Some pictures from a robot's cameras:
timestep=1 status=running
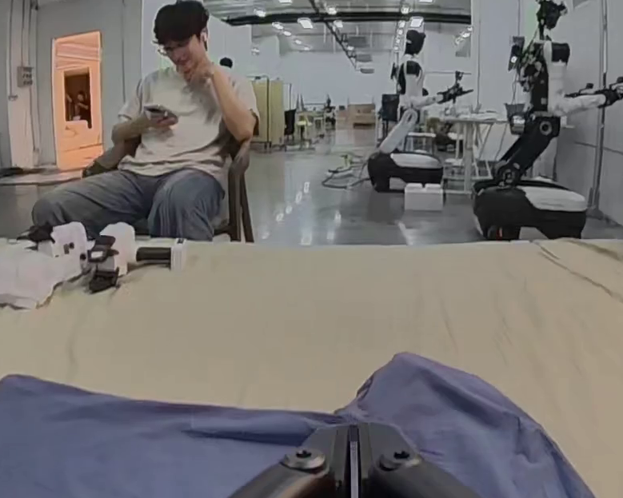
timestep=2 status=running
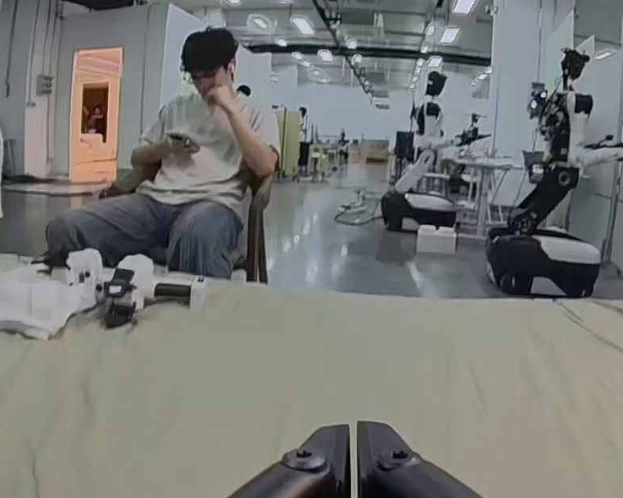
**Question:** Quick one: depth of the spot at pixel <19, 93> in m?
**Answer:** Roughly 6.30 m.

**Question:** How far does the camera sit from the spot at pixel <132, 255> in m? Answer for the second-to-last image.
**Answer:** Roughly 0.95 m.

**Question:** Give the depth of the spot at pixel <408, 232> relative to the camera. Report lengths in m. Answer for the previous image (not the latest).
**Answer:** Roughly 2.94 m.

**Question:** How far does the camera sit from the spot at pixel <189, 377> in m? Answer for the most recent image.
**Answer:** Roughly 0.65 m.

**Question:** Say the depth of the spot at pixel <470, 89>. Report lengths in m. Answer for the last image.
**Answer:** Roughly 6.61 m.

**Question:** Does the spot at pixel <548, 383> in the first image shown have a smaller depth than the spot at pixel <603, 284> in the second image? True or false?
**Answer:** True.

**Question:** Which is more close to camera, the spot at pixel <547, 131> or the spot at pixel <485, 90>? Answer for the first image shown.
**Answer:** The spot at pixel <547, 131>.

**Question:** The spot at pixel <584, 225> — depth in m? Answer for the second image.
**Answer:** Roughly 3.57 m.

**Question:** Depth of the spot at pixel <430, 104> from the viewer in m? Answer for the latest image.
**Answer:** Roughly 3.90 m.

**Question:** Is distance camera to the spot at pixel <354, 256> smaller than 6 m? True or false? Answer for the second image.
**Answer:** True.

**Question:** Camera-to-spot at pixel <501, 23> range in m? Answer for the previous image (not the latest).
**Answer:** Roughly 5.10 m.

